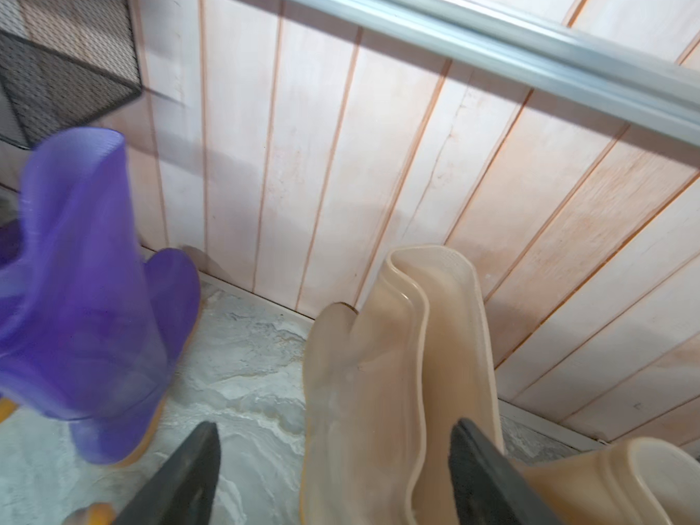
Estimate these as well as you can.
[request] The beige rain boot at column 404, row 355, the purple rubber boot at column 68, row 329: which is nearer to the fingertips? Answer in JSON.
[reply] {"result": "beige rain boot"}
